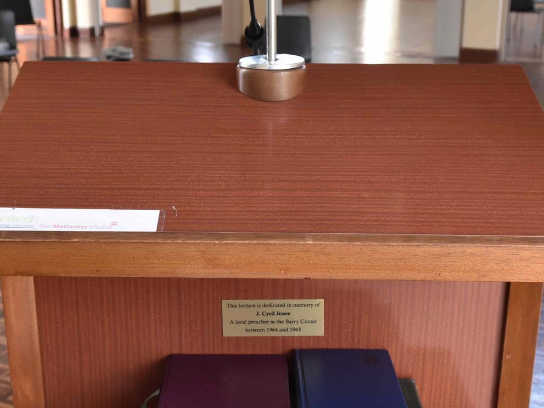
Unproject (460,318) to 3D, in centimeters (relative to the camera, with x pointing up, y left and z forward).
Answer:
(-18, -29, 134)

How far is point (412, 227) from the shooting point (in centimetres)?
103

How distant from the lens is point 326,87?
4.24 feet

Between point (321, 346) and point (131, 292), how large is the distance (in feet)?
1.01

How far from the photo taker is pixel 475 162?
114 cm

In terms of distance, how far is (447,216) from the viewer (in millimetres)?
1055

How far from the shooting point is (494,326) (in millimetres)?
1342

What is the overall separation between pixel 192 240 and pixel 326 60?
9.48 metres

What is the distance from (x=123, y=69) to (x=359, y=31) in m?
12.0

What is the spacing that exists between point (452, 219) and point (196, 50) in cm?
1014

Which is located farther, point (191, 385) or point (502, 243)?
point (191, 385)

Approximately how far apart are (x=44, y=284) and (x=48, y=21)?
12.3m

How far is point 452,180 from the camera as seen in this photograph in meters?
1.11

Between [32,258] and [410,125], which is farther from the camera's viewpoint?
[410,125]

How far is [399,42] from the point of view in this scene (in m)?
11.8

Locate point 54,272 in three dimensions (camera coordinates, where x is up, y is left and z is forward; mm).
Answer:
(-82, 258, 1038)

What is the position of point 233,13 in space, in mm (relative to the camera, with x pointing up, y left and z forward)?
(2438, 492, 11380)

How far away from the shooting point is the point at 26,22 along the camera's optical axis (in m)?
9.61

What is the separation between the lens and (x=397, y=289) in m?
1.33

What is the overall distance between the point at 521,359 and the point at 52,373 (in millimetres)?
737
